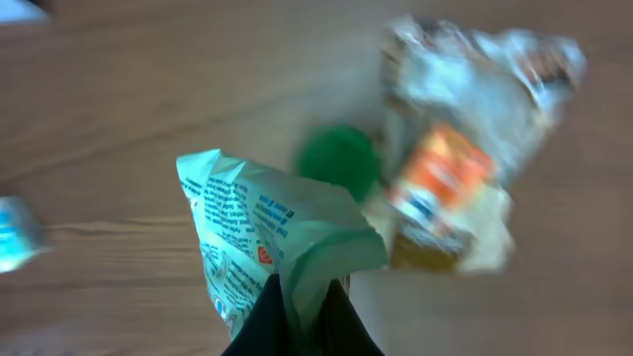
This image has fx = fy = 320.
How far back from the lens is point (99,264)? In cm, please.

~38 centimeters

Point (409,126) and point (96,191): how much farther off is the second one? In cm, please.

~6 centimeters

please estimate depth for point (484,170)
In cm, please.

~25 centimeters

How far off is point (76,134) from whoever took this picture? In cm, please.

~35 centimeters

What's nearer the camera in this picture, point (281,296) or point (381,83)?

point (281,296)

